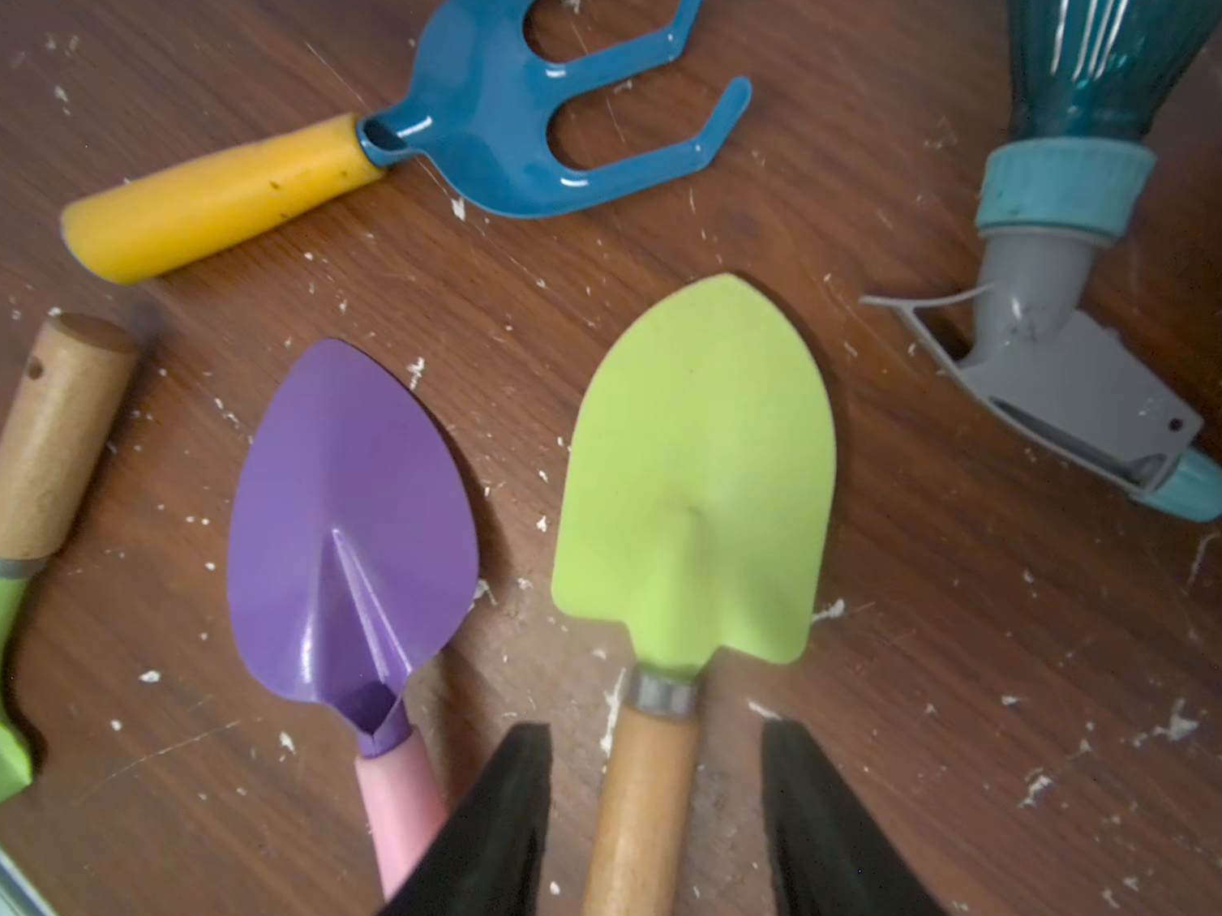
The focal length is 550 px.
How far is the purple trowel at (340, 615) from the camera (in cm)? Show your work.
Physical span ≈ 7.1 cm
Endpoints: (230, 601), (455, 630)
Span in the image = sqrt((455 - 230)^2 + (630 - 601)^2) = 227 px
Distance from the camera = focal length * physical span / span in the image = 550 * 7.1 / 227 = 17.2 cm
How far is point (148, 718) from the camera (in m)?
0.196
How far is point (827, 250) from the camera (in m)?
0.161
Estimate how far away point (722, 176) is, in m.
0.167
